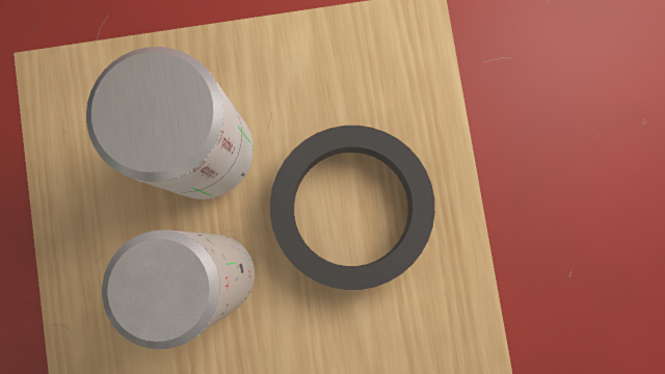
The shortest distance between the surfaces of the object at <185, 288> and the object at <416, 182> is 2cm.
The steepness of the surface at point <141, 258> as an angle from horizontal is 0 degrees.
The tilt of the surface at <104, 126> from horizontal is 0 degrees.
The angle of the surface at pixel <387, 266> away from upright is 90 degrees.
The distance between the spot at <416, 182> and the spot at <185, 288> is 17cm.
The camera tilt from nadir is 5 degrees.
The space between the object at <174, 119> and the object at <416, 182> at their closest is 2cm.
